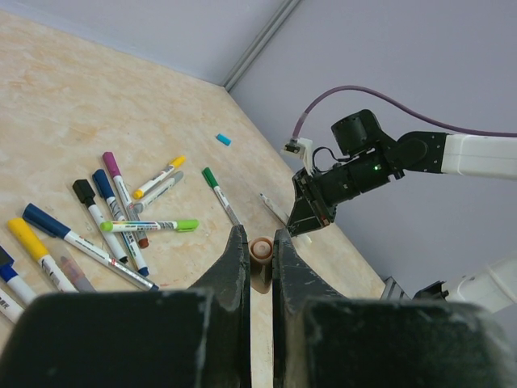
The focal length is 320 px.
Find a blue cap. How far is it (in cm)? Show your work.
Pixel: (35, 216)
Endpoints: (25, 210), (64, 235)
Size in the image = √((64 − 25)² + (235 − 210)²) = 46 px
Physical size ≈ 3.9 cm
Distance = focal length × physical size ÷ size in the image = 320 × 3.9 ÷ 46 = 27.1 cm
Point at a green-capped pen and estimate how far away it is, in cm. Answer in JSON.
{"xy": [182, 225], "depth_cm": 39.7}
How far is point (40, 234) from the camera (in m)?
0.28
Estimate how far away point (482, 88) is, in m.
0.68
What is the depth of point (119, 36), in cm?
63.8
